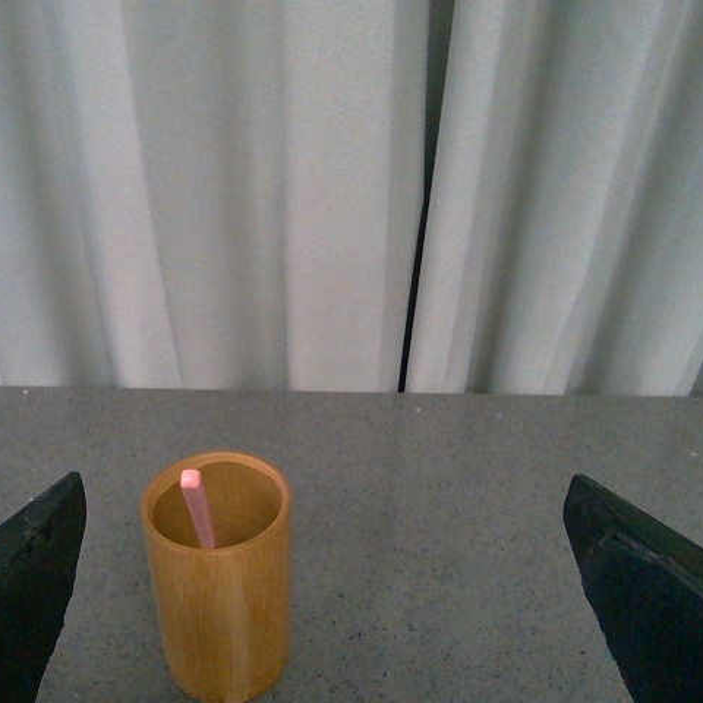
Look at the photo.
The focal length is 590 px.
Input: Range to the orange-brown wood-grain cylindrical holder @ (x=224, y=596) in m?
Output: 0.296
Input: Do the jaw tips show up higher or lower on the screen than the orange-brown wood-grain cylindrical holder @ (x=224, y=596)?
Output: higher
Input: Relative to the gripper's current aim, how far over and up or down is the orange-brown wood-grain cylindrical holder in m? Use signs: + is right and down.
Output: -0.030, +0.183
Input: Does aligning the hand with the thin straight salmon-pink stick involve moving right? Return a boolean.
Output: false
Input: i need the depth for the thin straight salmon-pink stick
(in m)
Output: 0.212
